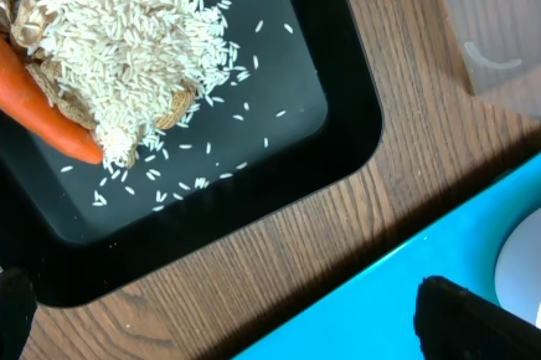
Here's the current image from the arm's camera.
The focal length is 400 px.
- Which half of the photo should I crop off to keep the part of the black tray @ (84,247), right or left? Format: JSON
- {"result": "right"}
- Which way should the wrist camera pan, left or right, to push the black tray @ (84,247) out of the image soonest? Format: JSON
- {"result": "right"}
